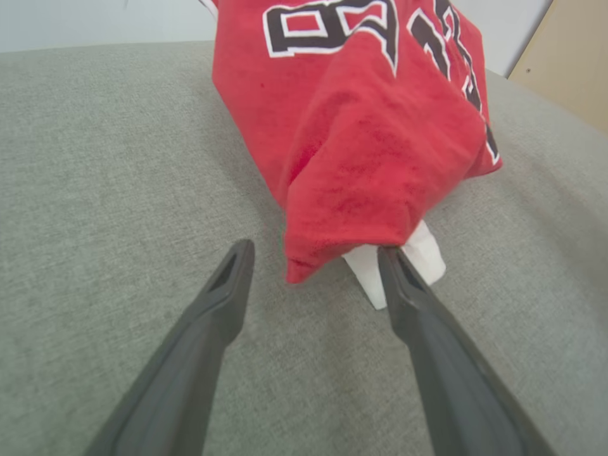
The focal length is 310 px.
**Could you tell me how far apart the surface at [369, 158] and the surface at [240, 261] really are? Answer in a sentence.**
That's roughly 5.3 centimetres.

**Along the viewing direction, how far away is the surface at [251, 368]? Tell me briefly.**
Around 10.7 centimetres.

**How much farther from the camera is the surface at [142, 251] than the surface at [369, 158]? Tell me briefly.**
Something like 2.6 centimetres.

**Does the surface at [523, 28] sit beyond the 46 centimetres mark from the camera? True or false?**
true

